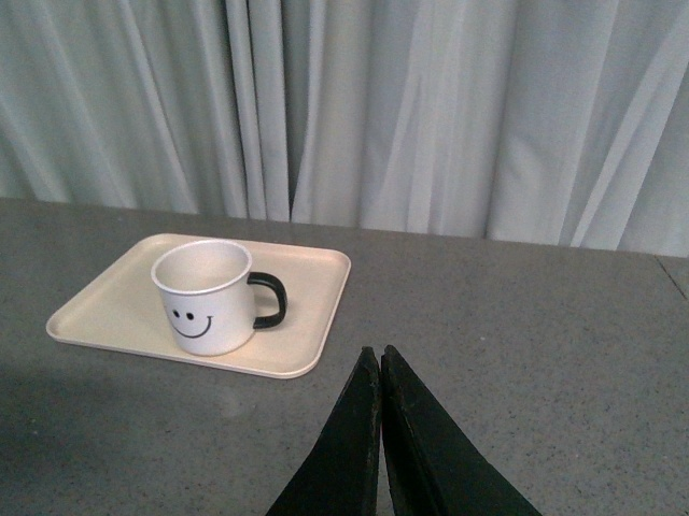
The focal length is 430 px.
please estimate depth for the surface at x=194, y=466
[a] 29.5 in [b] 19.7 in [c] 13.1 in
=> c
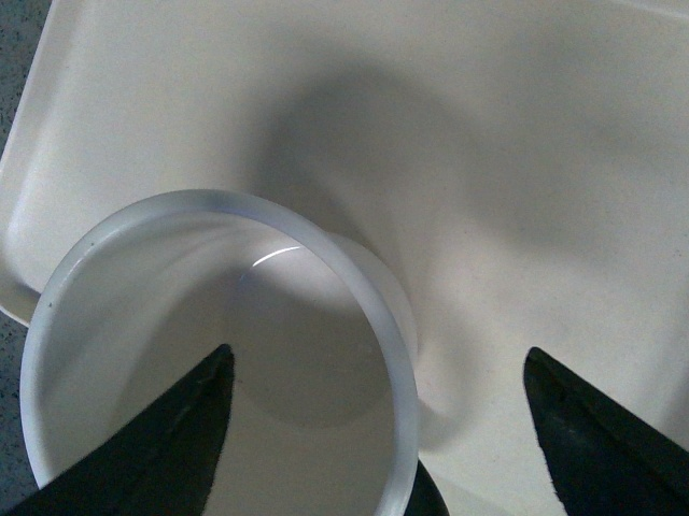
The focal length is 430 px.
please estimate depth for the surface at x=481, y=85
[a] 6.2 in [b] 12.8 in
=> a
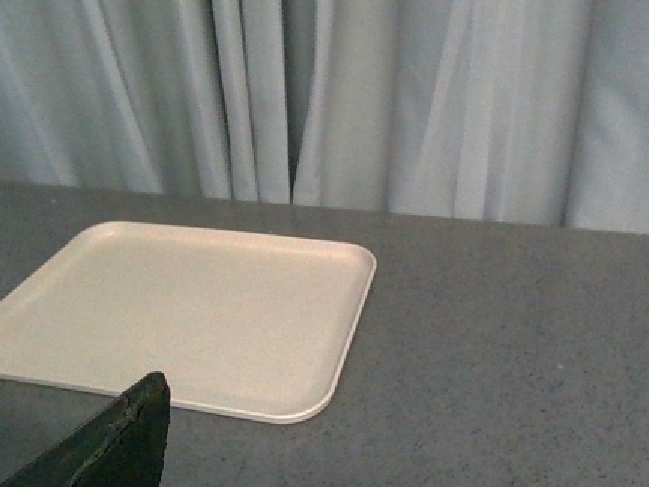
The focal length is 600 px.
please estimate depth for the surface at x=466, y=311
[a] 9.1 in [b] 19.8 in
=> b
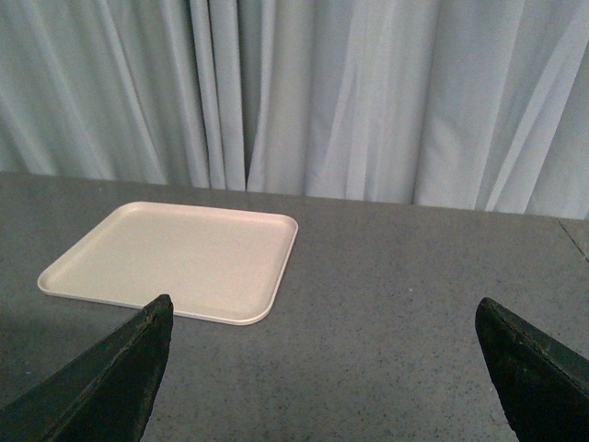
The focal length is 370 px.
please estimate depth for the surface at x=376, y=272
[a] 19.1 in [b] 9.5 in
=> a
